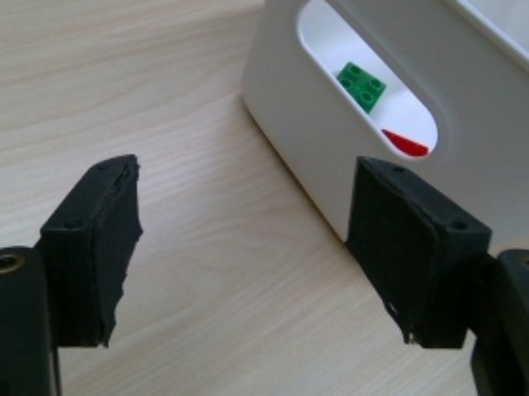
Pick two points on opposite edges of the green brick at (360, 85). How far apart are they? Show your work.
True size ~ 3.1 cm
Opposite edges: (343, 71), (377, 99)
Apparent size = sqrt((377 - 343)**2 + (99 - 71)**2) = 44 px
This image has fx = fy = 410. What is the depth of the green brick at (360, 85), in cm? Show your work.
Depth = focal length * true size / apparent size = 410 * 3.1 / 44 = 28.9 cm
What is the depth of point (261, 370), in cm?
20.0
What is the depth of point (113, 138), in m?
0.253
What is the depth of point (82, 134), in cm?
25.1
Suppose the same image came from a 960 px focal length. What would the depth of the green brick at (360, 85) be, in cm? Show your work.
Depth = focal length * true size / apparent size = 960 * 3.1 / 44 = 67.6 cm
